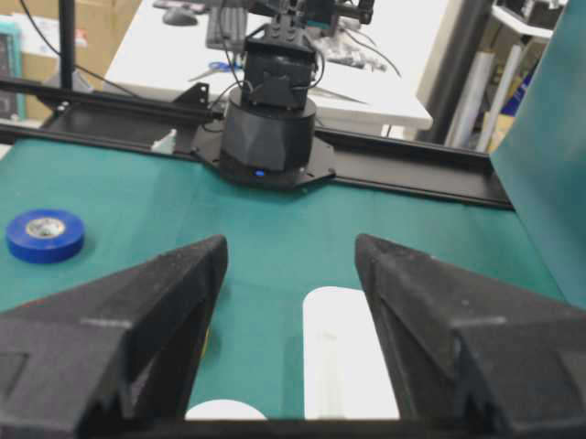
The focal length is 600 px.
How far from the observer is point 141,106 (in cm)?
93.8

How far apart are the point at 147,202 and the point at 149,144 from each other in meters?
0.168

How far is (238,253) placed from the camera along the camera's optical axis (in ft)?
2.165

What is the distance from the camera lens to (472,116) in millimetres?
2953

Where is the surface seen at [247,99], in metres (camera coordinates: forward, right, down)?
(0.790, -0.055, -0.171)

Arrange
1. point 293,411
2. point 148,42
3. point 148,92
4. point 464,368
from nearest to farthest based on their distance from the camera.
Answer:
point 464,368
point 293,411
point 148,92
point 148,42

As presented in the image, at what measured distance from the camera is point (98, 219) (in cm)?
67.0

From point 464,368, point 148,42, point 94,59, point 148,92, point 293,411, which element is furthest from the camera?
point 94,59

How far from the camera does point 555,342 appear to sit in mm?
84

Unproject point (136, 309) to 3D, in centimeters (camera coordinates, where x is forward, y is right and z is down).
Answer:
(9.4, -2.4, 1.3)

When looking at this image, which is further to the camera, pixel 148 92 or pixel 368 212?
pixel 148 92

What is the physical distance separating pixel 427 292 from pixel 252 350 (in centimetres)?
44.1

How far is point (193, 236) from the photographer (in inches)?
26.49

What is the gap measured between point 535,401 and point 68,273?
0.562 metres

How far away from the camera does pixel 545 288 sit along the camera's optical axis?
0.710m

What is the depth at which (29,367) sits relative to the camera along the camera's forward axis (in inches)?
3.09

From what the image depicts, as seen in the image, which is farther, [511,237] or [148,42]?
[148,42]

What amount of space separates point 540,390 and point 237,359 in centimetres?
46.1

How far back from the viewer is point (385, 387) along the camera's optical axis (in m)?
0.524

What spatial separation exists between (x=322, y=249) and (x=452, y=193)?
283 mm

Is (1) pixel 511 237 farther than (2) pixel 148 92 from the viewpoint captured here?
No

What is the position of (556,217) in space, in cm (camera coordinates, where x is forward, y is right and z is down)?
(76.5, 34.3, -1.4)

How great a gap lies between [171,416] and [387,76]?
1454mm
